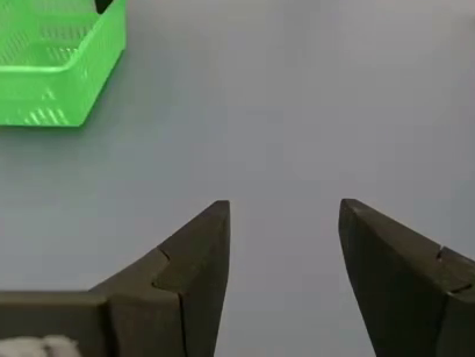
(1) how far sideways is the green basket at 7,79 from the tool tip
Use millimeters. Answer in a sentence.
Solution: Taken left-right from the claw, the green basket at 7,79 is located 151 mm left.
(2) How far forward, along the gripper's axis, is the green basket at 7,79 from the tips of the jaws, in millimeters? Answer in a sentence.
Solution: Depth-wise, along the approach, the green basket at 7,79 lies in front of the fingers by 122 mm.
